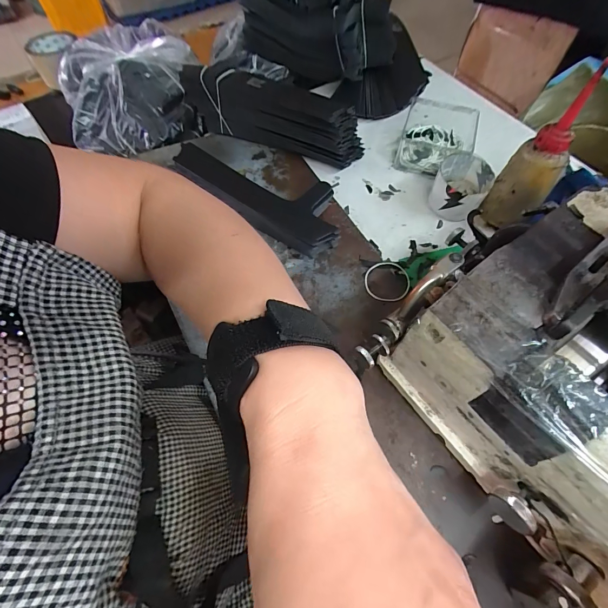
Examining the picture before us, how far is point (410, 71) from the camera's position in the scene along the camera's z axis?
610 mm

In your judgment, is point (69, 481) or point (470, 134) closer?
point (69, 481)

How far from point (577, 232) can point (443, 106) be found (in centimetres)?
32.6

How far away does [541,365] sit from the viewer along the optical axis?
0.230 metres

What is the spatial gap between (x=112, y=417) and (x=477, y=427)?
266 mm

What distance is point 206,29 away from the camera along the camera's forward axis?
81.1 cm

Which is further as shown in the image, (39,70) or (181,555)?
(39,70)

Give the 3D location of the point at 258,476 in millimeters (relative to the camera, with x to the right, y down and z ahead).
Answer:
(-16, 60, 119)

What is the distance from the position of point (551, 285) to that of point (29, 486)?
1.065ft

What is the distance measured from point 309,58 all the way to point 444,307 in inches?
20.08

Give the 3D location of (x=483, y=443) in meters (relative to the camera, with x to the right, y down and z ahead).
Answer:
(0.151, 0.118, 0.287)

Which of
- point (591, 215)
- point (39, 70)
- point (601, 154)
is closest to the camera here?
point (591, 215)

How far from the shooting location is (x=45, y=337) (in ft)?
0.584

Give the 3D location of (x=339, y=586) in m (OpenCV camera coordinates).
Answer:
(0.010, 0.080, 0.097)

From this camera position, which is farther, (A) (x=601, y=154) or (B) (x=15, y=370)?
(A) (x=601, y=154)

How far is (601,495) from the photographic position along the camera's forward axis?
0.215 meters

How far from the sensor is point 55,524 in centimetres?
13.3

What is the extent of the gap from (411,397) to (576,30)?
57.41 inches

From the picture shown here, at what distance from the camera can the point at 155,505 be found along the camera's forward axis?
0.820 ft

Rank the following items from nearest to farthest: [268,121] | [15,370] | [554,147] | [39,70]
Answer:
[15,370] < [554,147] < [268,121] < [39,70]

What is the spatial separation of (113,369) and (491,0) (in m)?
1.743

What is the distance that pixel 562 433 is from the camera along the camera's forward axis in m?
0.221

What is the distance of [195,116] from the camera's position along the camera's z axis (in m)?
0.546
